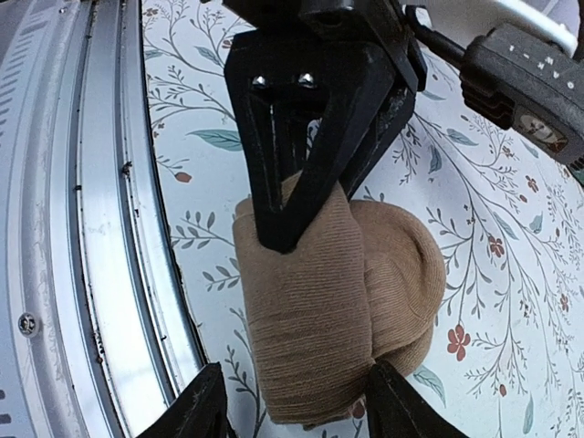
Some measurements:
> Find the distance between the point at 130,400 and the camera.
About 0.102 meters.
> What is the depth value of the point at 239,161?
About 0.162 meters.
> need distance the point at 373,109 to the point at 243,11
About 0.061 meters.
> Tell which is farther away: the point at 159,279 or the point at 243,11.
The point at 159,279.
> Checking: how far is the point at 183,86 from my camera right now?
About 0.178 meters.
